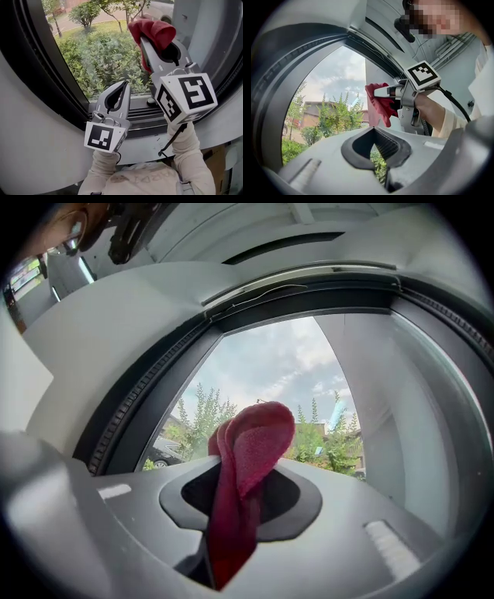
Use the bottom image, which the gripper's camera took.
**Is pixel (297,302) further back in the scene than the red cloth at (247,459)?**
yes

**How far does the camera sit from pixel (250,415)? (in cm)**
Pixel (250,415) sits about 9.6 centimetres away.

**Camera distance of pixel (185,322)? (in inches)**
Approximately 12.6 inches.

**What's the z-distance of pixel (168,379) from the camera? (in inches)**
I'd estimate 9.7 inches.

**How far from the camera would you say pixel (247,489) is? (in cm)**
7.0 centimetres from the camera.

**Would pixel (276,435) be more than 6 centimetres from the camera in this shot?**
yes

